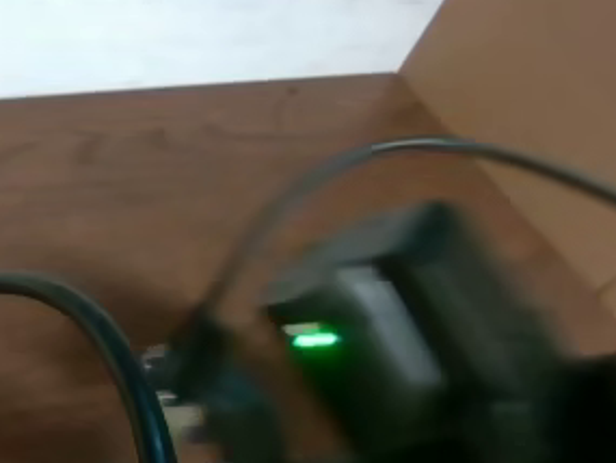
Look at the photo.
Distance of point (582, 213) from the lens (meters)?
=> 0.937
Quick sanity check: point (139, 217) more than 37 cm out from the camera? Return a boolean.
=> true
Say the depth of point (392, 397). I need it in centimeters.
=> 20.9
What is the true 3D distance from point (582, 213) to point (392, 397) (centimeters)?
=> 79.2
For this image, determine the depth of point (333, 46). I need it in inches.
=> 37.3
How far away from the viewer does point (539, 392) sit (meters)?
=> 0.208
